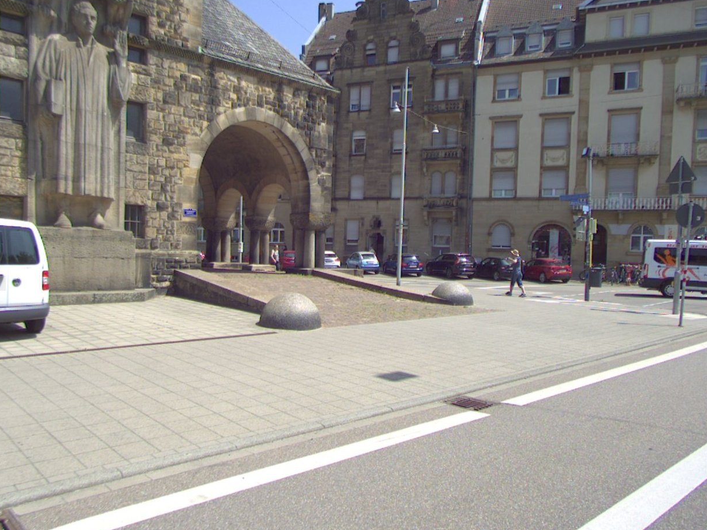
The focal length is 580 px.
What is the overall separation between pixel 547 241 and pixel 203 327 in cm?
4466

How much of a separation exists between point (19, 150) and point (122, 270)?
3632mm

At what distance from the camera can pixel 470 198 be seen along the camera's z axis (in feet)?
148

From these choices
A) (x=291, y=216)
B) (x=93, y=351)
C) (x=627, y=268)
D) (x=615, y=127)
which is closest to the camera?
(x=93, y=351)

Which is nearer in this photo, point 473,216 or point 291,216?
point 291,216

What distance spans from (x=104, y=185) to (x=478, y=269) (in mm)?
29209

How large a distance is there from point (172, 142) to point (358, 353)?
9.83m

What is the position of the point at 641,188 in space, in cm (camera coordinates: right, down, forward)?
(1950, -501, 4149)

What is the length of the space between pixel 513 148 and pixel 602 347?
36.3m

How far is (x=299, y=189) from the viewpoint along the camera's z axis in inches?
788

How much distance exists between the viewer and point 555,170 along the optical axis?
43.5 metres

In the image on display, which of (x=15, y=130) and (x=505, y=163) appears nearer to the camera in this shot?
(x=15, y=130)

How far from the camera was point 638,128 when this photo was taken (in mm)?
41683

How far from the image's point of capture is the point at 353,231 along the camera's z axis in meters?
48.6

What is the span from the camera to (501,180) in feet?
147

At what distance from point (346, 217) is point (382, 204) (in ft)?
10.7

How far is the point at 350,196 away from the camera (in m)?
48.5

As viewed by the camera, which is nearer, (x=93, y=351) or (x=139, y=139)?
(x=93, y=351)

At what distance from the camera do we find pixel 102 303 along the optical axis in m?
13.0

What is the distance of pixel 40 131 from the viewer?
13.3 metres

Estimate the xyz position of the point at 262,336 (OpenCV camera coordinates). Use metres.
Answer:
(-1.61, 1.20, 9.96)

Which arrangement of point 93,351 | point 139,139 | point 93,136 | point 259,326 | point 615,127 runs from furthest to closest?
1. point 615,127
2. point 139,139
3. point 93,136
4. point 259,326
5. point 93,351

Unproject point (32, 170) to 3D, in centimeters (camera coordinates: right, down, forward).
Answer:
(-769, -219, 1309)
